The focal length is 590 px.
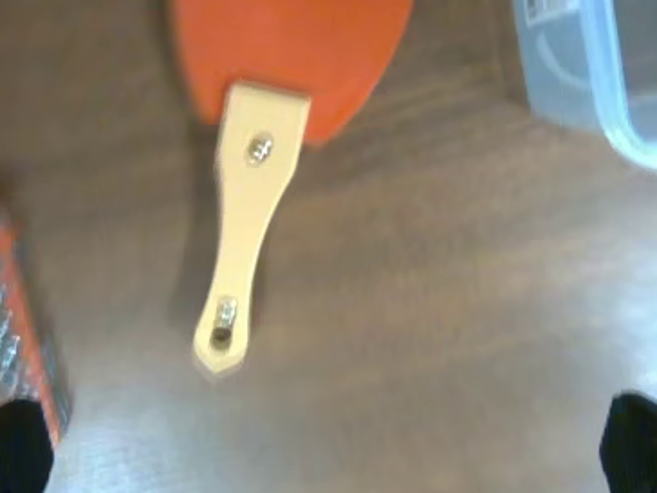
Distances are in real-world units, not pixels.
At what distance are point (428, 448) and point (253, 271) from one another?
128mm

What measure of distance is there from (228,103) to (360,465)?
0.191 metres

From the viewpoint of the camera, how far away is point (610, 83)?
165 millimetres

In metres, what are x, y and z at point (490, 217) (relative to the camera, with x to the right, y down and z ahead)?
(0.075, -0.014, 0.274)

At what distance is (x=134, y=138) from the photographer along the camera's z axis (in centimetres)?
26.2

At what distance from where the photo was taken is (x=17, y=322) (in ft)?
0.880

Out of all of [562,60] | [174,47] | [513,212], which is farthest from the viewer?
[513,212]

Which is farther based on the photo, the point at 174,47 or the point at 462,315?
the point at 462,315

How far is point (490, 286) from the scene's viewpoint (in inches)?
11.11

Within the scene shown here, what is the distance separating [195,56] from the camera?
24.0 centimetres

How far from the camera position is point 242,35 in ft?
0.782

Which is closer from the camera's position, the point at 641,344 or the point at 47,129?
the point at 47,129

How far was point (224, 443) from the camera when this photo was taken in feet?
0.987

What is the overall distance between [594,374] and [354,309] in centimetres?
12.6

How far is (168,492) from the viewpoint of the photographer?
0.307 meters

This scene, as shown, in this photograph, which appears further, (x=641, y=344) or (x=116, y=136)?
(x=641, y=344)

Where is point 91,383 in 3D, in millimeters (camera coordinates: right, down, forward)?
(-117, 67, 291)

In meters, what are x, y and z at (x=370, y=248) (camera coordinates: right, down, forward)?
(0.020, 0.001, 0.276)

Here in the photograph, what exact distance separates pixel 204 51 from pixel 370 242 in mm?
112

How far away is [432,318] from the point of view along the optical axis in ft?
0.938

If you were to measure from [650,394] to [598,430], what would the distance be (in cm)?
3.2

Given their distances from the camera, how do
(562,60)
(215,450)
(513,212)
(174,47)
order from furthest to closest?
1. (215,450)
2. (513,212)
3. (174,47)
4. (562,60)

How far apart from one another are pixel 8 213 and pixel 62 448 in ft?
0.400
